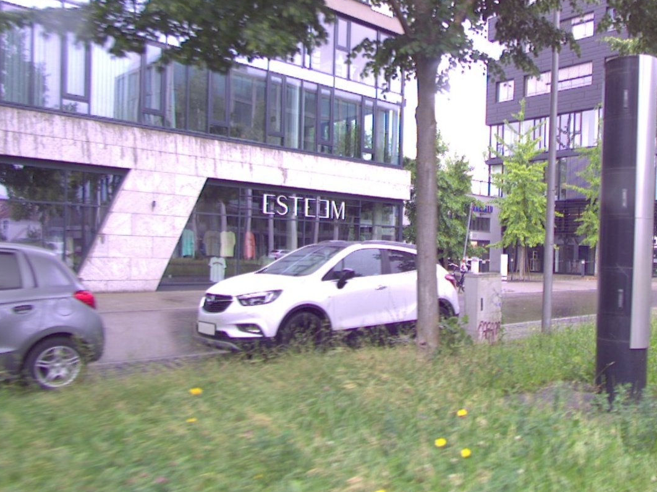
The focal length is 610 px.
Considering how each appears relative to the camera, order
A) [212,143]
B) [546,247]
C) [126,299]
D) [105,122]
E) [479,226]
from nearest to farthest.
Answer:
1. [546,247]
2. [126,299]
3. [105,122]
4. [212,143]
5. [479,226]

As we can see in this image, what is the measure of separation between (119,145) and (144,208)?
1.80 meters

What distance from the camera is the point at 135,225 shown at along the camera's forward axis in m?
18.3

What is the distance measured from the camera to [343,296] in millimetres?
8422

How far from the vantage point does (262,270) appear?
30.6 feet

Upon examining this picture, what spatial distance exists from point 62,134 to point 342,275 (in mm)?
11784

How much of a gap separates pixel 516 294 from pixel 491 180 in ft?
80.0

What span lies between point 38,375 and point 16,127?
12030 mm

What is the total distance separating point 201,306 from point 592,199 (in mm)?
32305

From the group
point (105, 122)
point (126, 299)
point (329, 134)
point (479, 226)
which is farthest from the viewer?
point (479, 226)

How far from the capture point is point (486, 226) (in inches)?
1742

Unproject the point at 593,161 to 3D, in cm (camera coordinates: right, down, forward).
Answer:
(1625, -504, 3598)

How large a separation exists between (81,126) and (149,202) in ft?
8.43

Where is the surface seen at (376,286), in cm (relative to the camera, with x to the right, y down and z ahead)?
(71, 56, 880)

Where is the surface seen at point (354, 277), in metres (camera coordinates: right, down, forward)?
(0.38, 0.43, 8.54)

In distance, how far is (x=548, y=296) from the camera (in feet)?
32.2

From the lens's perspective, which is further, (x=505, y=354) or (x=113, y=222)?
(x=113, y=222)

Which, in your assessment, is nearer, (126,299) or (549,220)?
(549,220)

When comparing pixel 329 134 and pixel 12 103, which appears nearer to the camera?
pixel 12 103

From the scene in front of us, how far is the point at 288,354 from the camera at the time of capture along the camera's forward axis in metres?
6.38

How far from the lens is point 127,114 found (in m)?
18.7

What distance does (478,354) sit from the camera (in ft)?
22.9

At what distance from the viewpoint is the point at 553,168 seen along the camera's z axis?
9.80 m
